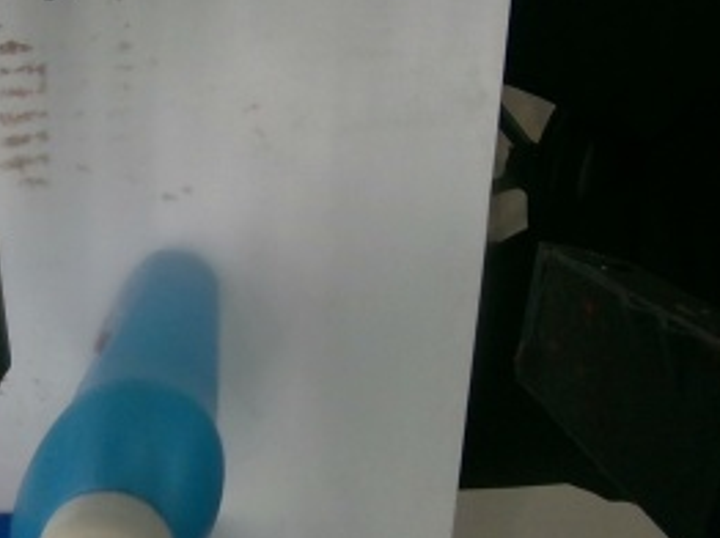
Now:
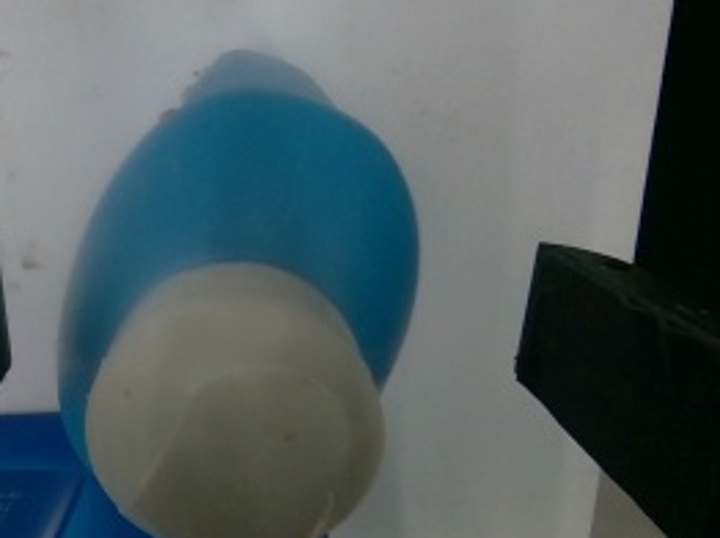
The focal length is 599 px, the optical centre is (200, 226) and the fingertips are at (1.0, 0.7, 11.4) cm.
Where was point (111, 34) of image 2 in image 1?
[73, 224]
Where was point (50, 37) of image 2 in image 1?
[27, 222]
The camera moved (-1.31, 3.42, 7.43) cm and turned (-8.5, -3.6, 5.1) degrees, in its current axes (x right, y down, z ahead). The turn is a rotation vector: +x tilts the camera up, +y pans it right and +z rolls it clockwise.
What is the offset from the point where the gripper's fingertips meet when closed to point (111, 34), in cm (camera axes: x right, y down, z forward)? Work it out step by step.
Same point in image 1: (73, 224)
Lens distortion: small
Without the rotation = (73, 224) rotated by (8.5, 3.6, -5.1) degrees = (107, 145)
Parallax in y = 145 − 34 = 111 px
Pixels from centre = 145 − 226 = -81 px
Depth = (focal length × move down − pixels from centre × move ahead) ÷ parallax = (599 × 3.42 − (-81) × 7.43) ÷ 111 = (2048.58 − (-601.83)) ÷ 111 = 2650.41 ÷ 111 = 23.9 cm
Right of the camera = (x − centre x) × depth ÷ focal length = (111 − 200) × 23.9 ÷ 599 = -3.6 cm
Down from the camera = (y − centre y) × depth ÷ focal length = (34 − 226) × 23.9 ÷ 599 = -7.7 cm
Offset = (right, down, depth) − fingertips = (-3.6, -7.7, 23.9) − (1.0, 0.7, 11.4) = (-4.6, -8.4, 12.5) cm
Would closing now pinch that exact spot? no
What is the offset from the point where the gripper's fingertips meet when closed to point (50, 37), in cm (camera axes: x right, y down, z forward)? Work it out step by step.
Same point in image 1: (27, 222)
Lens distortion: small
Without the rotation = (27, 222) rotated by (8.5, 3.6, -5.1) degrees = (62, 147)
Parallax in y = 147 − 37 = 110 px
Pixels from centre = 147 − 226 = -79 px
Depth = (focal length × move down − pixels from centre × move ahead) ÷ parallax = (599 × 3.42 − (-79) × 7.43) ÷ 110 = (2048.58 − (-586.97)) ÷ 110 = 2635.55 ÷ 110 = 24.0 cm
Right of the camera = (x − centre x) × depth ÷ focal length = (50 − 200) × 24.0 ÷ 599 = -6.0 cm
Down from the camera = (y − centre y) × depth ÷ focal length = (37 − 226) × 24.0 ÷ 599 = -7.6 cm
Offset = (right, down, depth) − fingertips = (-6.0, -7.6, 24.0) − (1.0, 0.7, 11.4) = (-7.0, -8.3, 12.6) cm
Would closing now pinch that exact spot? no
